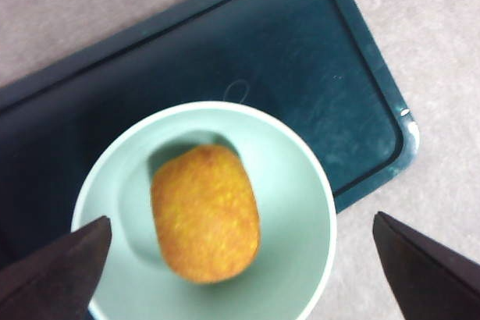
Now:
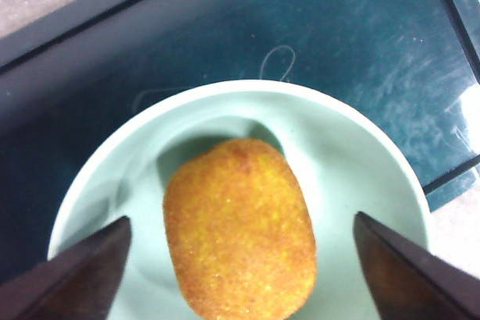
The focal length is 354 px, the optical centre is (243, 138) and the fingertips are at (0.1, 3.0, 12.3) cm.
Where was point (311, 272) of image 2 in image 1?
[254, 236]
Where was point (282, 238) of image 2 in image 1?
[233, 211]
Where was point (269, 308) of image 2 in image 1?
[225, 262]
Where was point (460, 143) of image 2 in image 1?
[371, 152]
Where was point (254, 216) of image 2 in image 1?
[214, 195]
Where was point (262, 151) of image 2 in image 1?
[221, 152]
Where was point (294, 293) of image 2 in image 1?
[243, 251]
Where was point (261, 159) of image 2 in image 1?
[220, 157]
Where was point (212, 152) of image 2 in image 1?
[186, 153]
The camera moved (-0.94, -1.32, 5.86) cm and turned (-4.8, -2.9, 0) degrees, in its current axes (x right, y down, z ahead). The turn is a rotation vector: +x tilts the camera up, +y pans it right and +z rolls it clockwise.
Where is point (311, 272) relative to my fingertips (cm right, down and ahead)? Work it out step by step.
Match in image 1: (254, 236)
Lens distortion: small
With the camera's turn undone = (254, 236) rotated by (4.8, 2.9, 0) degrees = (272, 205)
Shift in y = 205 - 272 = -67 px
Pixels from centre = 205 - 138 = 67 px
Depth = (focal length * move down - pixels from centre * move ahead) / shift = (354 * (-1.32) - 67 * 5.86) / (-67) = (-467.28 - 392.62) / (-67) = -859.9 / (-67) = 12.8 cm
Right of the camera = (x - centre x) * depth / focal length = (311 - 243) * 12.8 / 354 = 2.5 cm
Down from the camera = (y - centre y) * depth / focal length = (272 - 138) * 12.8 / 354 = 4.8 cm
Offset = (right, down, depth) - fingertips = (2.5, 4.8, 12.8) - (0.1, 3.0, 12.3) = (2.4, 1.8, 0.5) cm
Between the fingers? no
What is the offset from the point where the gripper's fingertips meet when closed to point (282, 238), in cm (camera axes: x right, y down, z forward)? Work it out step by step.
Match in image 1: (233, 211)
Lens distortion: small
With the camera's turn undone = (233, 211) rotated by (4.8, 2.9, 0) degrees = (251, 181)
Shift in y = 181 - 238 = -57 px
Pixels from centre = 181 - 138 = 43 px
Depth = (focal length * move down - pixels from centre * move ahead) / shift = (354 * (-1.32) - 43 * 5.86) / (-57) = (-467.28 - 251.98) / (-57) = -719.26 / (-57) = 12.6 cm
Right of the camera = (x - centre x) * depth / focal length = (282 - 243) * 12.6 / 354 = 1.4 cm
Down from the camera = (y - centre y) * depth / focal length = (238 - 138) * 12.6 / 354 = 3.6 cm
Offset = (right, down, depth) - fingertips = (1.4, 3.6, 12.6) - (0.1, 3.0, 12.3) = (1.3, 0.6, 0.3) cm
Between the fingers? yes
